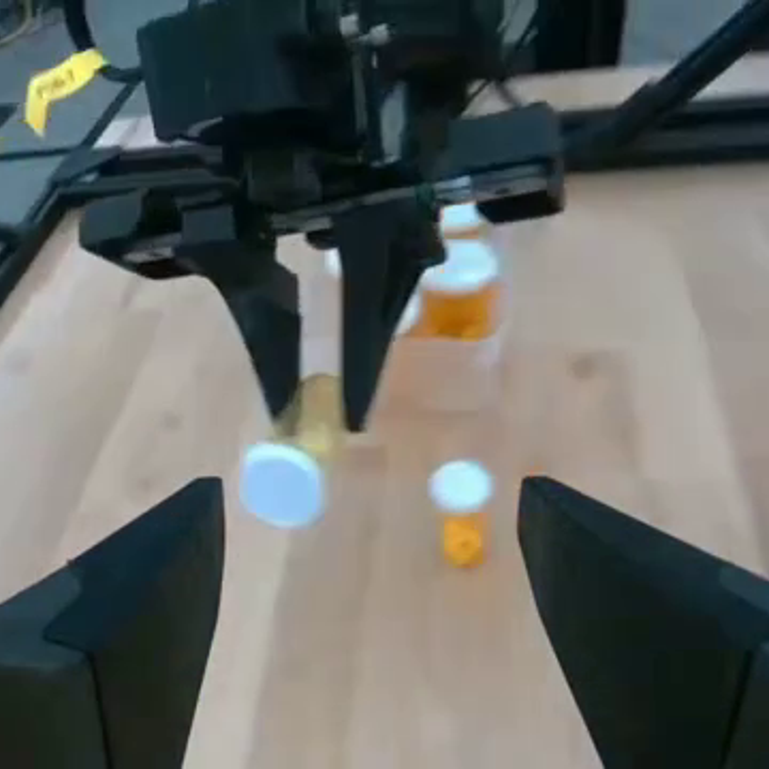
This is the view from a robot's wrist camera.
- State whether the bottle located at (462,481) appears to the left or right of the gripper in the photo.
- Right
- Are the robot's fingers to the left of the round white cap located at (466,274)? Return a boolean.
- True
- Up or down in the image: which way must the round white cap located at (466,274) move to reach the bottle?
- Down
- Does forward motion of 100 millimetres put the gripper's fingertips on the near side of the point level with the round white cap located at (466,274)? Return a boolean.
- True
